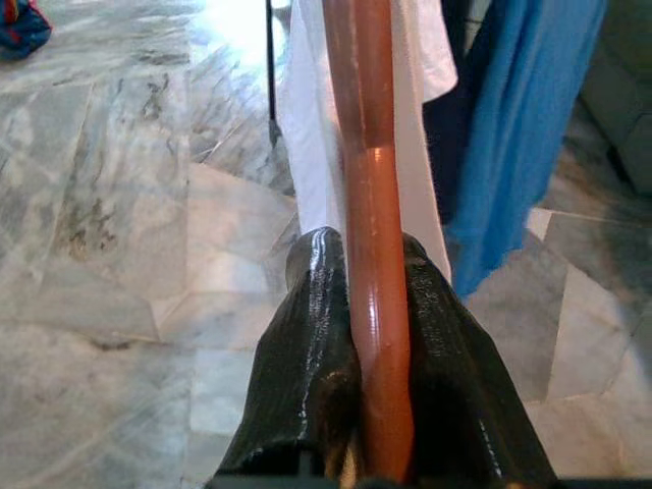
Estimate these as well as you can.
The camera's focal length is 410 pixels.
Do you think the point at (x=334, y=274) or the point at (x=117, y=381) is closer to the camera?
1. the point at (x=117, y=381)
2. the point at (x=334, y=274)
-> 2
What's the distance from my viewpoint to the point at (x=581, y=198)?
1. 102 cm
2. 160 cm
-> 1
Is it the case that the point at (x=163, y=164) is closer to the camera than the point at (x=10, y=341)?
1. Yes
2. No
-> 2
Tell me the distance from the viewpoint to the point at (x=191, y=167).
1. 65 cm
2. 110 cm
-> 2
